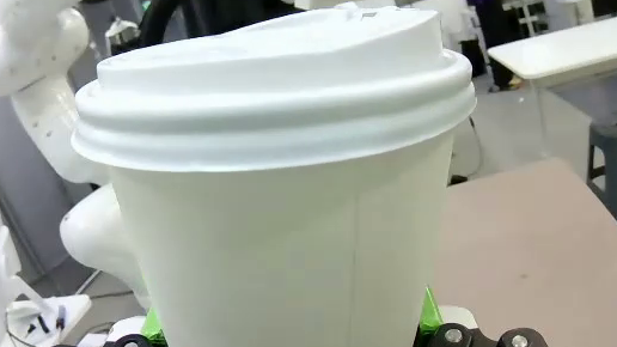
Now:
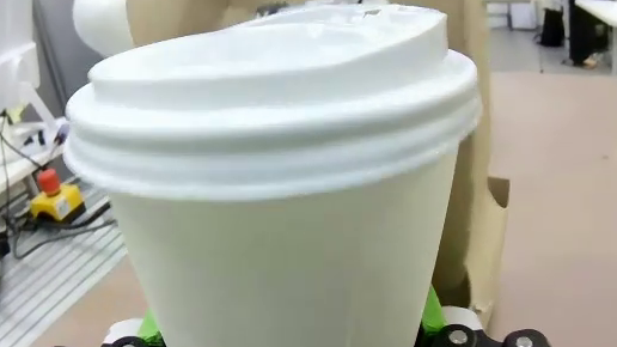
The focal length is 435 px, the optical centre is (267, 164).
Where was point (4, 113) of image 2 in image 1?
[6, 313]
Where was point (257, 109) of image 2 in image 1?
moved
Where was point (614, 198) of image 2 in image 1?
[531, 321]
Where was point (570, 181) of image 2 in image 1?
[497, 314]
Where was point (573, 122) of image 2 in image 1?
[497, 243]
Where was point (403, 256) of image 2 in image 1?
on the gripper
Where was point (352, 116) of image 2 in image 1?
moved
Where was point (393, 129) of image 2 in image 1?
moved
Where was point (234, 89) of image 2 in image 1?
moved
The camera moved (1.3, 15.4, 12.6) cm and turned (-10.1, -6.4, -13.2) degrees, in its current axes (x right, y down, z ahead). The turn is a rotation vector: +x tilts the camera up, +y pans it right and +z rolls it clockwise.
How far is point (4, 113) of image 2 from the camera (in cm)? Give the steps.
Same point in image 1: (6, 313)
Lens distortion: too large to triangulate
Depth ≈ 76.8 cm
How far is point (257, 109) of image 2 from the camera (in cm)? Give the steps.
Same point in image 1: it moved, so can't triangulate
Depth ≈ 6.0 cm
